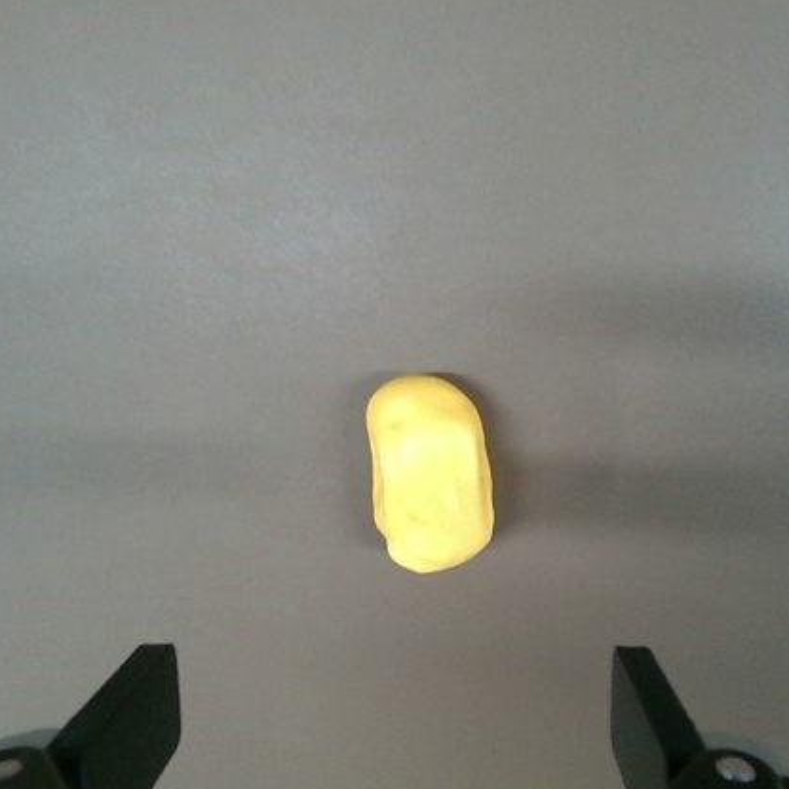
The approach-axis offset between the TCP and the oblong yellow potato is 14.9 centimeters.
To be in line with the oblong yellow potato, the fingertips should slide 0.6 centimeters right.
